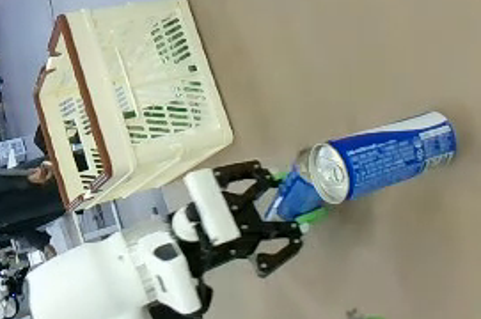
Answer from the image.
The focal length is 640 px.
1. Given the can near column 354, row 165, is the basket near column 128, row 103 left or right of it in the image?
left
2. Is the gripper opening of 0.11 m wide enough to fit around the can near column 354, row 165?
yes
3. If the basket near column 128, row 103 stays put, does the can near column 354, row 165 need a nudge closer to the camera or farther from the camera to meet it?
farther
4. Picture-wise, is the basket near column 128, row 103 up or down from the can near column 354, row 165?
up
